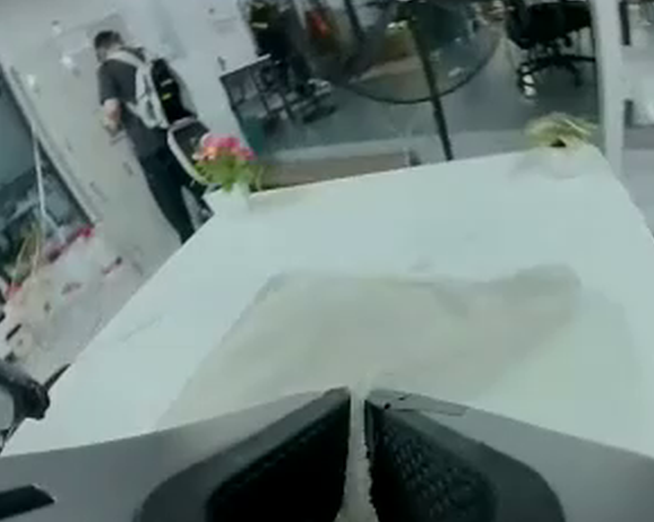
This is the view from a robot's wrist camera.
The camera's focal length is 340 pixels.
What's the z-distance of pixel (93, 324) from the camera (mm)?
Looks like 2176 mm.
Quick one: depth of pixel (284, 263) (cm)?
45.9 cm.
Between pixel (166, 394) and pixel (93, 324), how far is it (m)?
roughly 2.366 m
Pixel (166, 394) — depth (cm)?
Roughly 33.8 cm from the viewpoint.
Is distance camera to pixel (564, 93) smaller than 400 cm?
yes
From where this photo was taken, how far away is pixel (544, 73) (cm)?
205.0 cm or so.
